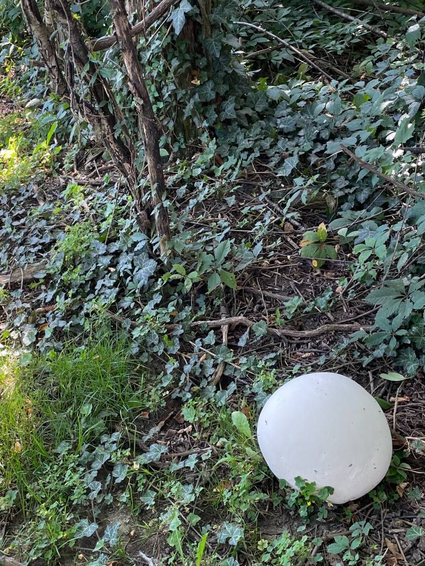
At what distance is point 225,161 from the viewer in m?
3.32

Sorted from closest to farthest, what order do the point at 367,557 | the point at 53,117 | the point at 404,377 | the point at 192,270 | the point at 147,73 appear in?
the point at 367,557, the point at 404,377, the point at 192,270, the point at 147,73, the point at 53,117

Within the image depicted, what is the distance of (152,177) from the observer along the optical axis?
280 cm

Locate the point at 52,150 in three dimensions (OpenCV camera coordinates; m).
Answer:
(-0.99, -0.82, 3.91)

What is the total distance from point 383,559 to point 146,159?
1.82m

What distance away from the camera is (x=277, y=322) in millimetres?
2598

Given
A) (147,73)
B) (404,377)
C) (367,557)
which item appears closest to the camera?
(367,557)

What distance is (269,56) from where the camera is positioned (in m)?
3.81

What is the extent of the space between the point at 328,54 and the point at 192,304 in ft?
6.24

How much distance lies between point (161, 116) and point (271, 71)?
80 centimetres

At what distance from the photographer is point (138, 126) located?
3.27 m

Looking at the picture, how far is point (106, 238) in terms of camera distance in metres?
3.09

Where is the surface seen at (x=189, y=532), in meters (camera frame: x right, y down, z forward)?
(-0.07, 0.80, 2.07)

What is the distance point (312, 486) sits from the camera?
1.96 m

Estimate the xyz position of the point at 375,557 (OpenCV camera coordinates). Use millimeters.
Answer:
(467, 788, 1874)

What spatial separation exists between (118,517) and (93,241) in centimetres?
136

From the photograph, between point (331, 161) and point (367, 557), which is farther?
point (331, 161)

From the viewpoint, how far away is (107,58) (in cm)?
304

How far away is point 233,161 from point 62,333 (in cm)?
117

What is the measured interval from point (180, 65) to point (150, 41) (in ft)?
0.69

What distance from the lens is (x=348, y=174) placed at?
117 inches

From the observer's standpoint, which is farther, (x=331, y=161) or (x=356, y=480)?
(x=331, y=161)

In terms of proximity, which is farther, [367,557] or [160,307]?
[160,307]
